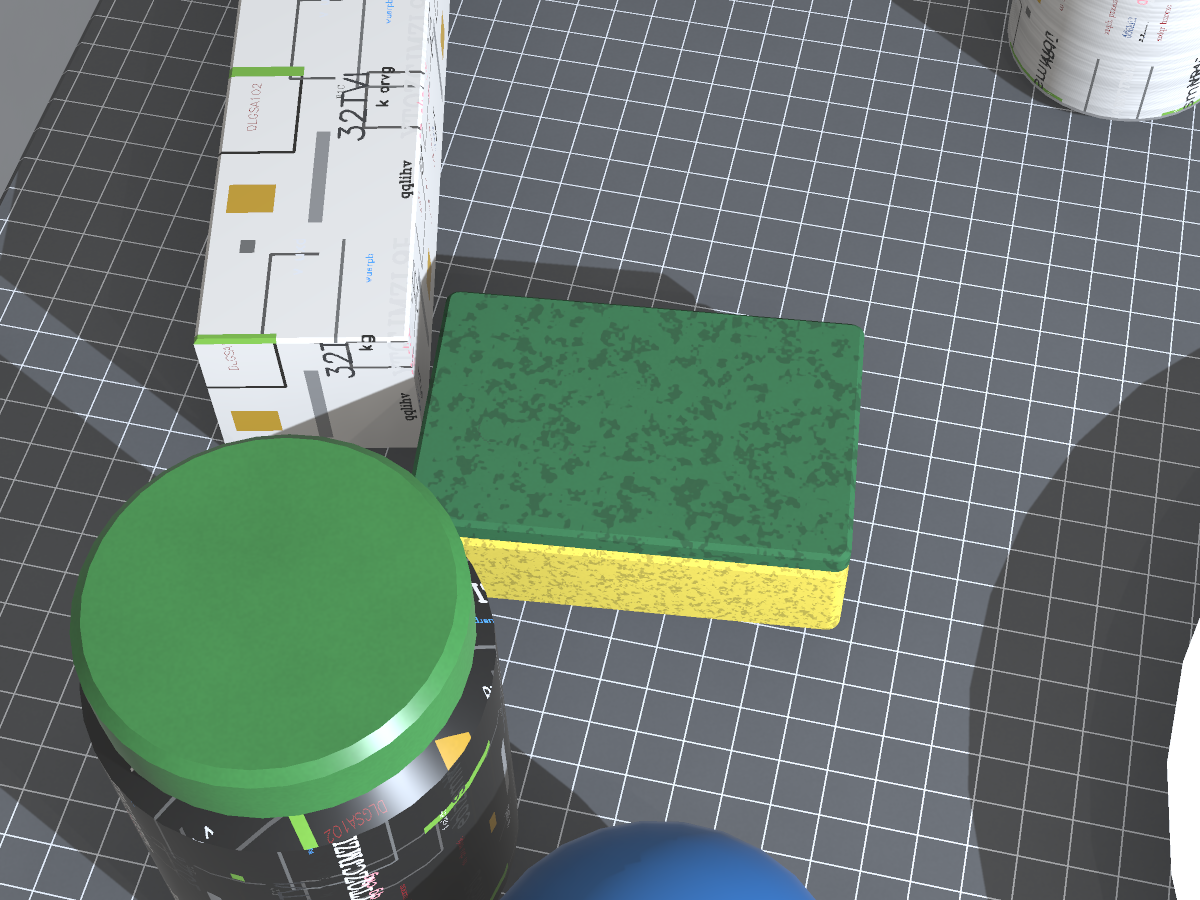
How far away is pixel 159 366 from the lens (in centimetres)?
45.3

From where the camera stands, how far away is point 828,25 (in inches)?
19.88

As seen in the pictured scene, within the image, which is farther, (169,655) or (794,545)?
(794,545)

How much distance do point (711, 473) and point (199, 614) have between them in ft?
0.405

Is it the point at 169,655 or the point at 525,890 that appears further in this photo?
the point at 525,890

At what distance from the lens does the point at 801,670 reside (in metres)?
0.410

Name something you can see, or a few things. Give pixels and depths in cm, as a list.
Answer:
- jar [297,680]: 30.3 cm

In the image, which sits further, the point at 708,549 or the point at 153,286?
the point at 153,286

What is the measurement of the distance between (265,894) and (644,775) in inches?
3.77

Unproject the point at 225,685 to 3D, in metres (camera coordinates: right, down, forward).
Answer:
(-0.055, 0.035, 0.303)

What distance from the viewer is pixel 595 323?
1.375 ft

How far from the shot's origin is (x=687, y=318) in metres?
0.419

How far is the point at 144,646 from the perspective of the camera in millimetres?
307

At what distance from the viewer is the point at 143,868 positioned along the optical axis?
390mm

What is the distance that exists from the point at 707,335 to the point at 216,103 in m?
0.151

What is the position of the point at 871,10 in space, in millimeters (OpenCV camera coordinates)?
(67, -109, 508)

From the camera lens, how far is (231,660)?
1.001 ft

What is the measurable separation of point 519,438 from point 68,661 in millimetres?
102
